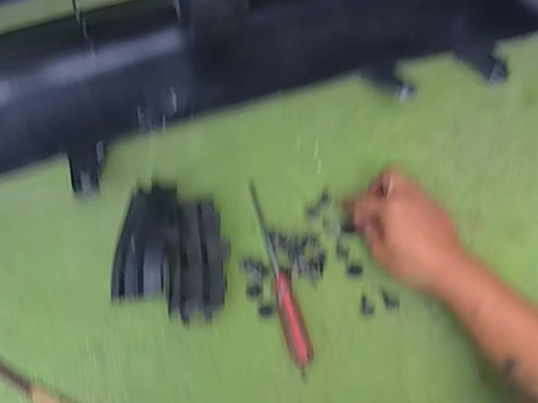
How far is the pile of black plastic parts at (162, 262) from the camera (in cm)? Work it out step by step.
Opposite edges: (169, 185), (170, 315)
Physical size parallel to the image plane ≈ 14.2 cm
Size in pixels = √((170 − 169)² + (315 − 185)²) = 130 px
Focal length ≈ 470 px
Distance from the camera = focal length × physical size / size in pixels = 470 × 14.2 / 130 = 51.3 cm
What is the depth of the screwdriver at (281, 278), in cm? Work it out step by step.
Opposite edges: (250, 182), (306, 367)
Physical size parallel to the image plane ≈ 21.3 cm
Size in pixels = √((306 − 250)² + (367 − 182)²) = 193 px
Distance from the camera = focal length × physical size / size in pixels = 470 × 21.3 / 193 = 51.9 cm
